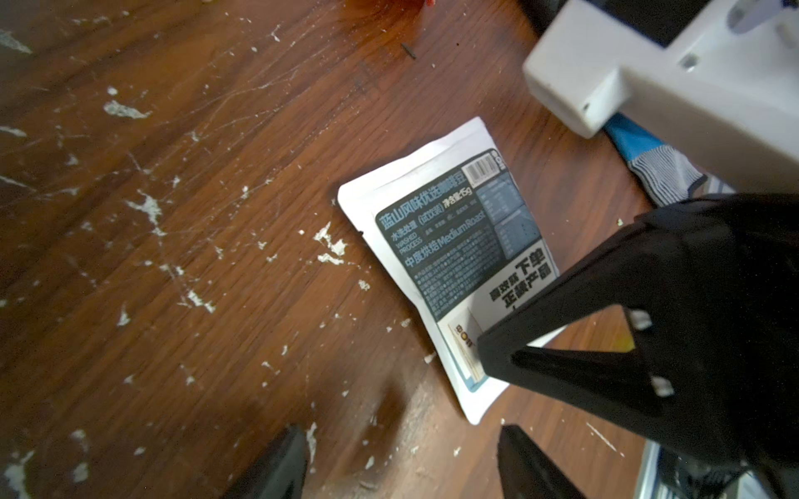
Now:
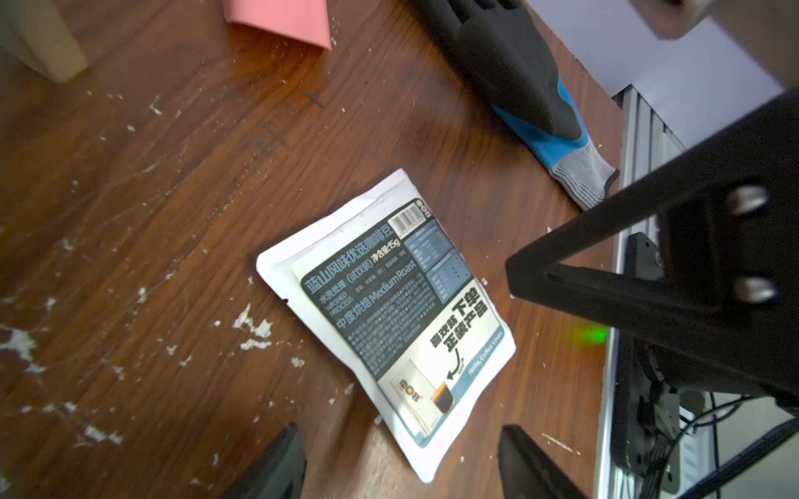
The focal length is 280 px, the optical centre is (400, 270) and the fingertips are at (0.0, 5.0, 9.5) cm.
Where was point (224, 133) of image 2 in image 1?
[327, 67]
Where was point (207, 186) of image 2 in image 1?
[307, 111]
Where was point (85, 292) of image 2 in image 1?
[202, 179]
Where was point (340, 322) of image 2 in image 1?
[408, 260]
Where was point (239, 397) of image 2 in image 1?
[311, 301]
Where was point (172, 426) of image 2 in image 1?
[254, 311]
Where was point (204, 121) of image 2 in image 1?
[313, 54]
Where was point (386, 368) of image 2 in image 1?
[445, 311]
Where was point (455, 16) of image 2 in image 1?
out of view
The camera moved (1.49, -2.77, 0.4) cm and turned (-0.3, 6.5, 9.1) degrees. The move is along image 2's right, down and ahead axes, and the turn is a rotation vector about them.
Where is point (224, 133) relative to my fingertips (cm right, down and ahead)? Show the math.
Same point in image 1: (327, 67)
Lens distortion: small, but non-square pixels can throw off triangulation
Depth by eye: about 12.8 cm
Right of the camera: about -8.1 cm
Down from the camera: about -5.9 cm
From the fingertips = (right, down, depth) - fingertips = (-8.1, -5.9, 12.8) - (0.0, 5.0, 9.5) = (-8.1, -10.9, 3.3) cm
Between the fingers? no
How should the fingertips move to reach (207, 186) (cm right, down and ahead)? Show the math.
Same point in image 1: (307, 111)
Lens distortion: small, but non-square pixels can throw off triangulation
Depth by eye: about 12.0 cm
Right of the camera: about -8.3 cm
Down from the camera: about -3.4 cm
From the fingertips = (right, down, depth) - fingertips = (-8.3, -3.4, 12.0) - (0.0, 5.0, 9.5) = (-8.3, -8.4, 2.5) cm
Between the fingers? no
